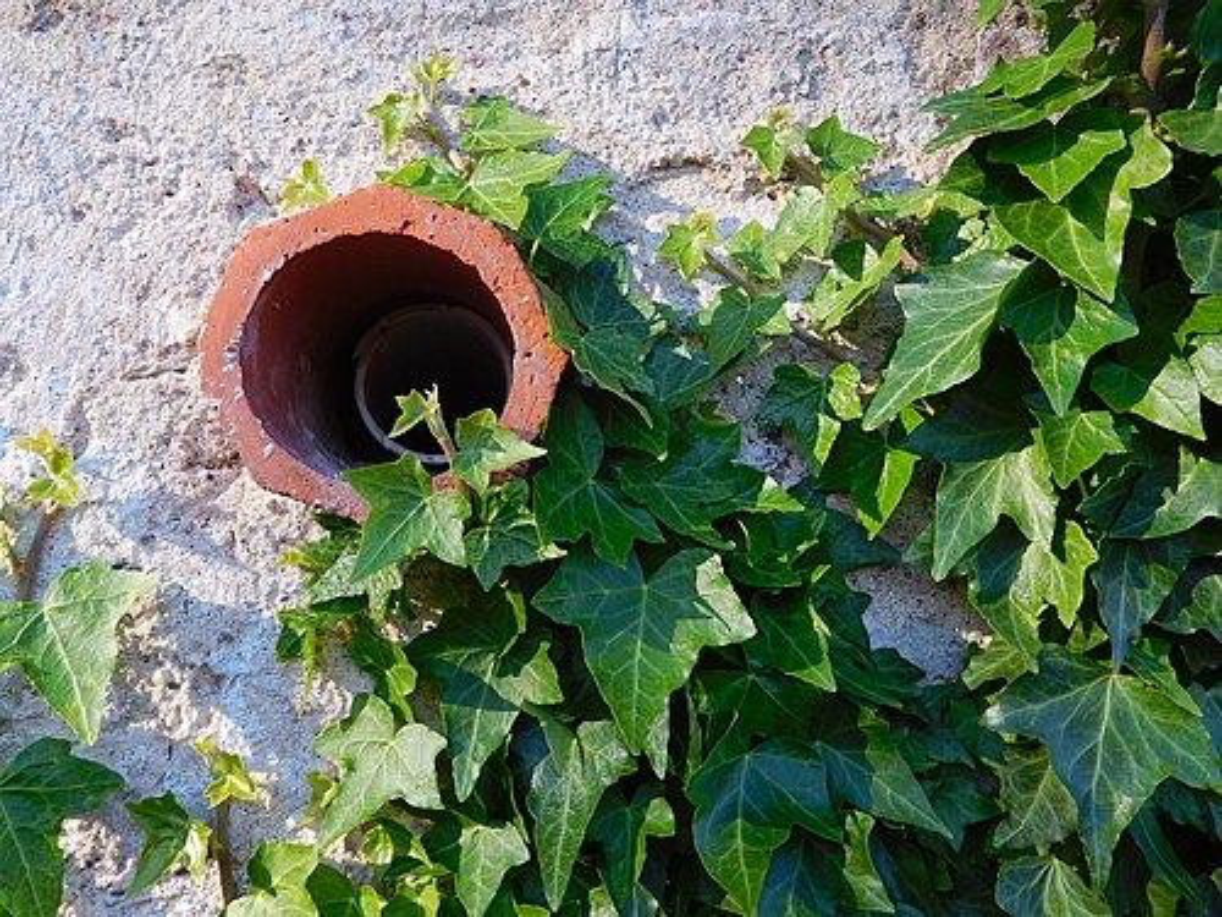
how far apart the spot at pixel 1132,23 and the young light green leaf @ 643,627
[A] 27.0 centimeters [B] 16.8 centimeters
A
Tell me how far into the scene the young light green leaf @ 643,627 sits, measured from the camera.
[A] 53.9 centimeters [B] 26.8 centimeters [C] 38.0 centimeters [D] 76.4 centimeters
A
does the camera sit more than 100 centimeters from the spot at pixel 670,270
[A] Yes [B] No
B
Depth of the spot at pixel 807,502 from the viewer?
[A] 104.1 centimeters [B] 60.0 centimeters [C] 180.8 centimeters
B
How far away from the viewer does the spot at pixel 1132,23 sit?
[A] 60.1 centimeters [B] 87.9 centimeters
A
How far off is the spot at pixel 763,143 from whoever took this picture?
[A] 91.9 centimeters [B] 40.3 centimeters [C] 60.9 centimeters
C
